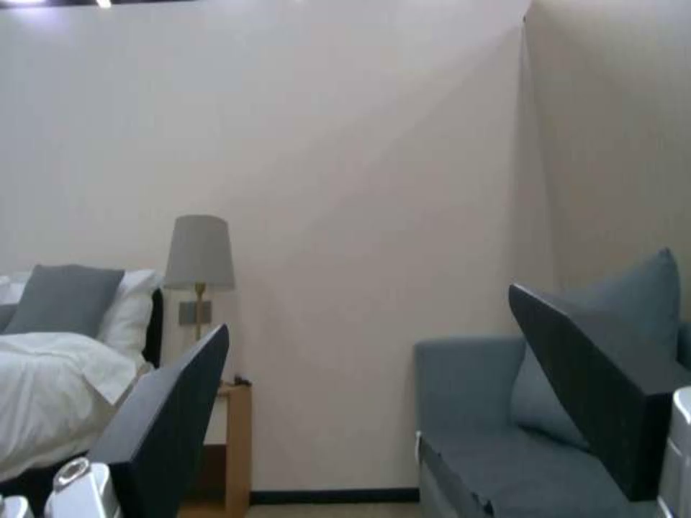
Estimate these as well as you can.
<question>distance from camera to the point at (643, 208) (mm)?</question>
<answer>1228 mm</answer>
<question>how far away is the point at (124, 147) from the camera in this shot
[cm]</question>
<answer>193.6 cm</answer>
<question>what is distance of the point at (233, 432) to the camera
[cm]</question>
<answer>146.4 cm</answer>
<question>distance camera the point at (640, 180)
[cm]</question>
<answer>123.4 cm</answer>
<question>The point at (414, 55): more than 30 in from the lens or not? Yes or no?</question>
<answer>yes</answer>
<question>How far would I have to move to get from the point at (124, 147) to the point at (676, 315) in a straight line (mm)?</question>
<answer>2411 mm</answer>
